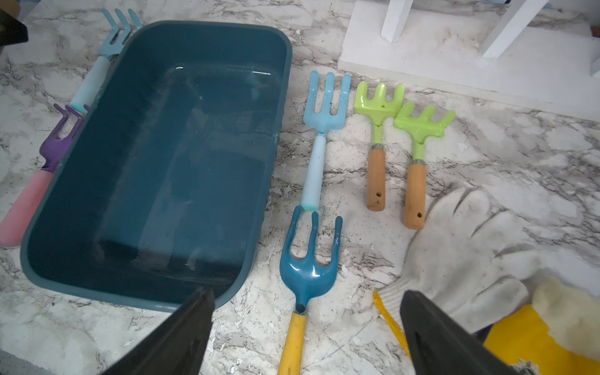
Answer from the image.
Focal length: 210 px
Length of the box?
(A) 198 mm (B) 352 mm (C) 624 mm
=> B
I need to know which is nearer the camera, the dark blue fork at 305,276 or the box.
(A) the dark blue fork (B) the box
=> A
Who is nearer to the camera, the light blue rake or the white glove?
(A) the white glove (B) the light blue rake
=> A
